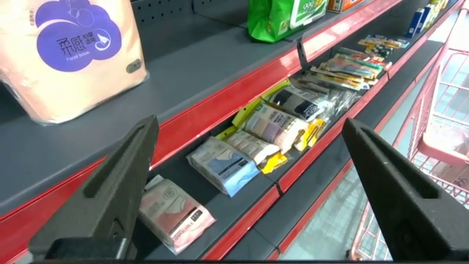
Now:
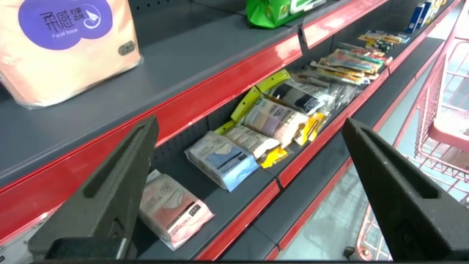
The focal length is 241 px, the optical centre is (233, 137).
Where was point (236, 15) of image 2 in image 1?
[237, 28]
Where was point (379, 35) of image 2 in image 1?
[379, 40]
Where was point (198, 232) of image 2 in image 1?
[200, 236]
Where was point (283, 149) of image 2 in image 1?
[283, 154]
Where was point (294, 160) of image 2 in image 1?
[293, 166]
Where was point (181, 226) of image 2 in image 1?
[183, 231]
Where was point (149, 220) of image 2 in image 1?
[152, 225]
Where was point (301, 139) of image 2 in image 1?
[301, 145]
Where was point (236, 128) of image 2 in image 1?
[237, 134]
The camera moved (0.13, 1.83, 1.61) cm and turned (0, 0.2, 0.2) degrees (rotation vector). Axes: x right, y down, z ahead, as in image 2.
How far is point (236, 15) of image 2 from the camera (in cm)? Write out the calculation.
Same point in image 1: (237, 28)
Lens distortion: small
Without the rotation = (237, 28) rotated by (0, -0.2, -0.2) degrees = (236, 28)
Shift in y = 28 - 15 = 13 px
Pixels from centre = 28 - 137 = -109 px
Depth = (focal length * move down - pixels from centre * move ahead) / shift = (241 * 1.83 - (-109) * 1.61) / 13 = (441.03 - (-175.49)) / 13 = 616.52 / 13 = 47.4 cm
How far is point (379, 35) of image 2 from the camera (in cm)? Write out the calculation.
Same point in image 1: (379, 40)
Lens distortion: small
Without the rotation = (379, 40) rotated by (0, -0.2, -0.2) degrees = (378, 40)
Shift in y = 40 - 35 = 5 px, too small to triangulate
Depth ~ 128.2 cm
